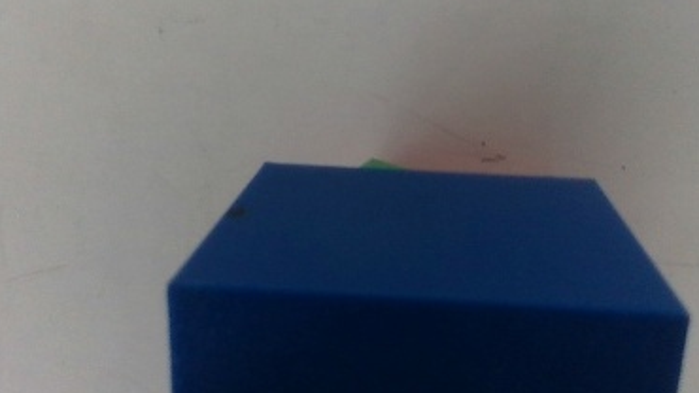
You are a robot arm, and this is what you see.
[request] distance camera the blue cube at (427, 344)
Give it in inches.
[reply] 3.2 in
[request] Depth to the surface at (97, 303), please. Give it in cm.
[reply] 23.8 cm
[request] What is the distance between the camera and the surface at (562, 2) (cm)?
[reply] 21.6 cm
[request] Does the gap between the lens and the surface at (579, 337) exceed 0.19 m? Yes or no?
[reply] no
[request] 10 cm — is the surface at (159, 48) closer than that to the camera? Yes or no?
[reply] no
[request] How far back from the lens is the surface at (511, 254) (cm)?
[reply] 9.5 cm
